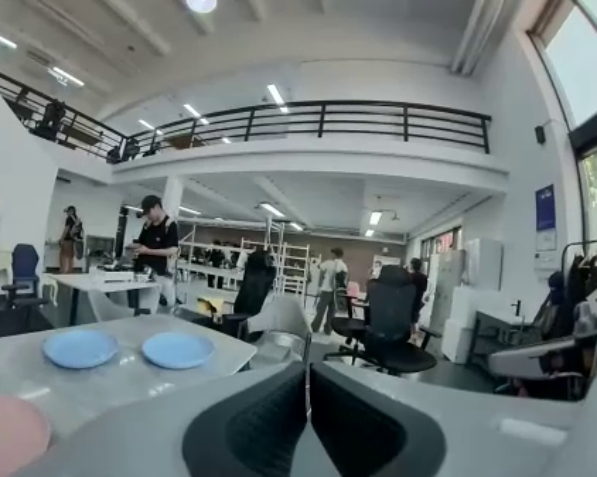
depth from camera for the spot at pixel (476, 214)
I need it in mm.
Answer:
3100
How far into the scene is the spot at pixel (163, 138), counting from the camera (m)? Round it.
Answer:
4.45
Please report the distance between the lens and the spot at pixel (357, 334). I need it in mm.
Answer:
1965
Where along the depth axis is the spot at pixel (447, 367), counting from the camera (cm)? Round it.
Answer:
203
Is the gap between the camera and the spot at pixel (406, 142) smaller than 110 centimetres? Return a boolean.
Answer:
False
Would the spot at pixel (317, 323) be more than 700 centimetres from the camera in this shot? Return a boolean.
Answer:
False
